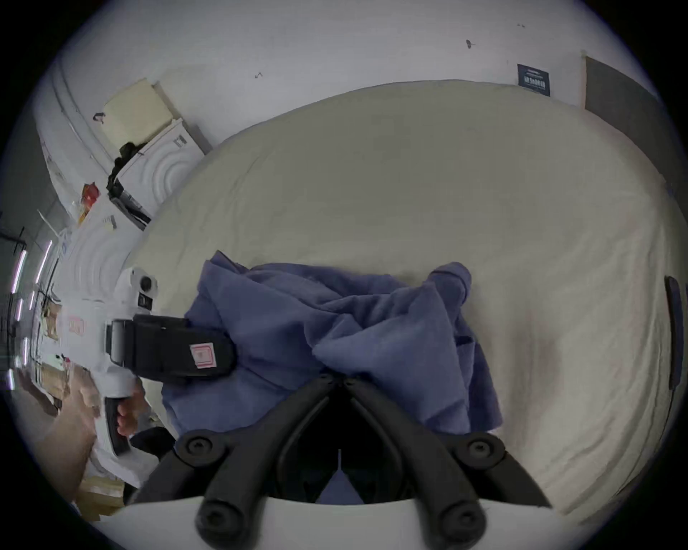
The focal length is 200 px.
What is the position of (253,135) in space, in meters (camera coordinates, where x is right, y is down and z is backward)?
(-0.373, -0.575, -0.652)

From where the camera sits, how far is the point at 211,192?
39.4cm

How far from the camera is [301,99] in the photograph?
0.738m

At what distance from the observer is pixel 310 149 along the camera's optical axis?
31.2 centimetres

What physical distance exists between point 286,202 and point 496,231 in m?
0.228

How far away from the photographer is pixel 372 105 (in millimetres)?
391

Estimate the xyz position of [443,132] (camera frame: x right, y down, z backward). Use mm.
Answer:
(145, -209, -226)

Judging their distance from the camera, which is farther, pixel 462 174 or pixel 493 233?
pixel 462 174

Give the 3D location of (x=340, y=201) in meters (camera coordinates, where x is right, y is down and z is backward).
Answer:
(-0.004, -0.077, -0.202)

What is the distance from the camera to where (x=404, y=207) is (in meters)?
0.171

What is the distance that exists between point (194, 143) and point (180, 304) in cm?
131.5

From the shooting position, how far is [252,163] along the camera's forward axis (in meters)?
0.389

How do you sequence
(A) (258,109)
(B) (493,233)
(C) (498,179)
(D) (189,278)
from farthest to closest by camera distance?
(A) (258,109) → (D) (189,278) → (C) (498,179) → (B) (493,233)

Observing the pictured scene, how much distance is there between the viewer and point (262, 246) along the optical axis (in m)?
0.207

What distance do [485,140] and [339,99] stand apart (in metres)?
0.636

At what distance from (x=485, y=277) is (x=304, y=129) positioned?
0.509 metres

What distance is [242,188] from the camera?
0.320 m

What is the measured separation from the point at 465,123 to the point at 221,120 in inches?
52.76

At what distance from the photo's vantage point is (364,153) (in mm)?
244

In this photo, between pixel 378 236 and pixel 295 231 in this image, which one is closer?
pixel 378 236

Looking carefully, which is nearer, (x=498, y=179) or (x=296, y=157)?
(x=498, y=179)

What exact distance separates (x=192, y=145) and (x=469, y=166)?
1474 millimetres

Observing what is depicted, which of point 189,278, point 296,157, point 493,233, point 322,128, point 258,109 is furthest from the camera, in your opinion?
point 258,109
